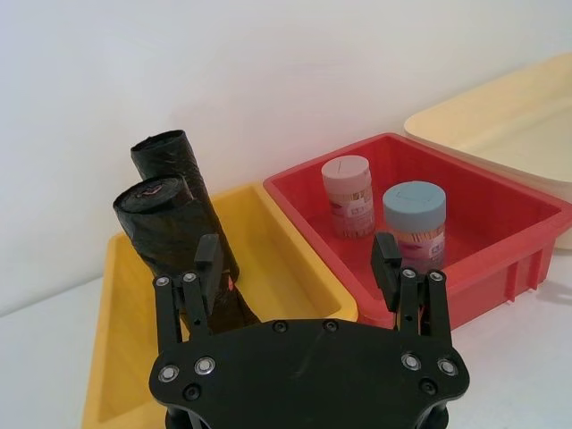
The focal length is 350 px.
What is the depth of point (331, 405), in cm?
9.3
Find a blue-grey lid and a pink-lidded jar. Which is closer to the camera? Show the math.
Blue-grey lid: at (414, 205), depth ≈ 28.7 cm
Pink-lidded jar: at (346, 174), depth ≈ 35.6 cm
Depths: 28.7 < 35.6
Closer: blue-grey lid
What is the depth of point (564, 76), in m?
0.55
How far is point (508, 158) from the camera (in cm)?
51.2
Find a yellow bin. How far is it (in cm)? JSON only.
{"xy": [284, 281], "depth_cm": 37.2}
